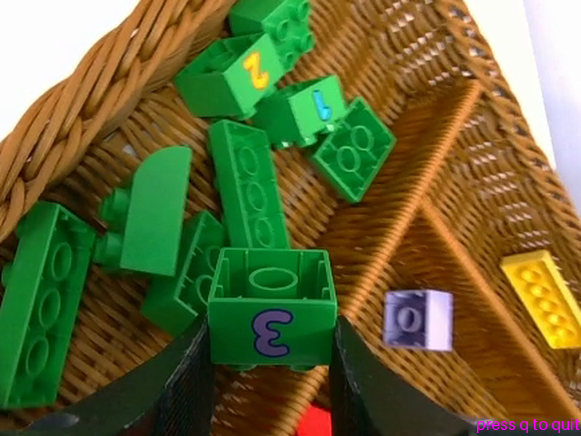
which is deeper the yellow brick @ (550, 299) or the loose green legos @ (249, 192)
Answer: The yellow brick
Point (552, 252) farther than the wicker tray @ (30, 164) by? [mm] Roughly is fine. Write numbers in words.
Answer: One hundred ninety-seven millimetres
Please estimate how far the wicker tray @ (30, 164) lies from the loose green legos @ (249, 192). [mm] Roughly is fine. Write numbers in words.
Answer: Ninety-two millimetres
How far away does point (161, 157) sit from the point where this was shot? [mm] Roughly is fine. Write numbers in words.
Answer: One hundred seventy-nine millimetres
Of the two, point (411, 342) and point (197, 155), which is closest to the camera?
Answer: Point (197, 155)
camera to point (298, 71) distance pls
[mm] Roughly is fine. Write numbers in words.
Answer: Two hundred sixty millimetres
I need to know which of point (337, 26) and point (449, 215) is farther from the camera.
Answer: Point (449, 215)
